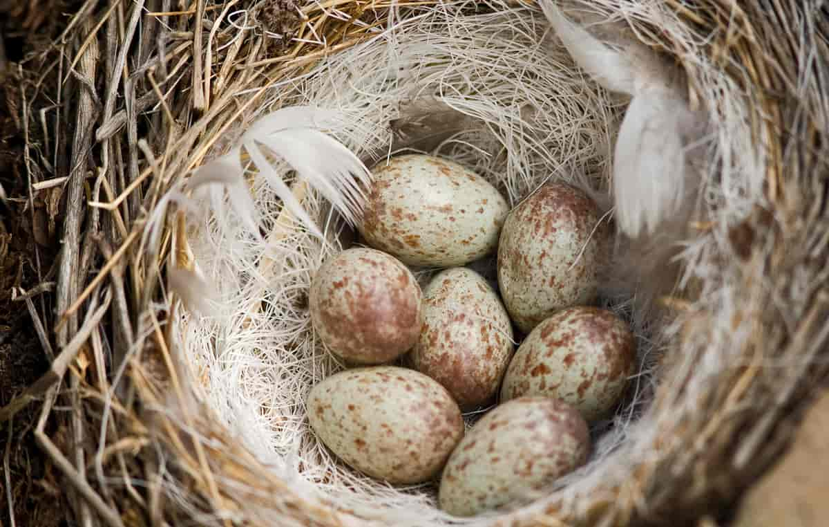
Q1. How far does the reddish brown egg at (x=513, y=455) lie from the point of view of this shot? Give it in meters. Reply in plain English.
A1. The range from the camera to the reddish brown egg at (x=513, y=455) is 0.118m.

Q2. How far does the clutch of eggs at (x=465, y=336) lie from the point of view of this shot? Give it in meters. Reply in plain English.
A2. The range from the camera to the clutch of eggs at (x=465, y=336) is 0.138m.

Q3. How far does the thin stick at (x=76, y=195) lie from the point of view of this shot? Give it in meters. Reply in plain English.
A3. The range from the camera to the thin stick at (x=76, y=195) is 0.133m.

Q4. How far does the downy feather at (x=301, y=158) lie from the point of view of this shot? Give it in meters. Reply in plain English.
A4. The range from the camera to the downy feather at (x=301, y=158) is 0.135m.

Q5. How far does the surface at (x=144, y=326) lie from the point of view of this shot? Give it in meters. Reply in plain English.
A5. The range from the camera to the surface at (x=144, y=326) is 0.122m.

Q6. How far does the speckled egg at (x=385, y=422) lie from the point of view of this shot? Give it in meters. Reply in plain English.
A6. The range from the camera to the speckled egg at (x=385, y=422) is 0.127m.

